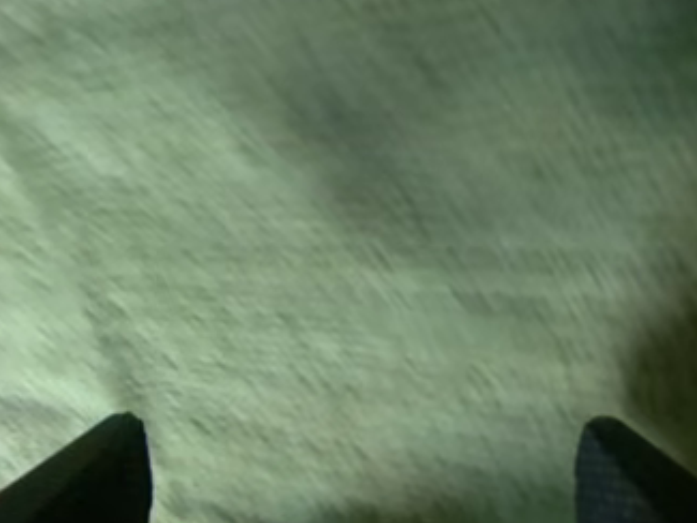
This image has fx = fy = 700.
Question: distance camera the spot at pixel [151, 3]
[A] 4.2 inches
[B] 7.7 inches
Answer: A

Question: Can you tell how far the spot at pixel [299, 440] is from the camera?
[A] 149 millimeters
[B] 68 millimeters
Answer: A

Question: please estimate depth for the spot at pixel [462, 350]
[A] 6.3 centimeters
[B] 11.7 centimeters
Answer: B

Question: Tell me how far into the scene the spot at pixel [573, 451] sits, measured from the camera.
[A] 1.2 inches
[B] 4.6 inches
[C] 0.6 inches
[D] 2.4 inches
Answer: B

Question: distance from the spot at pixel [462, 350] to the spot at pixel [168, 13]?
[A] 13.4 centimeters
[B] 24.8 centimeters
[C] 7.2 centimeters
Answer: C

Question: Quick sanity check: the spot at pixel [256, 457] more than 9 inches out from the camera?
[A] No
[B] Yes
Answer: A

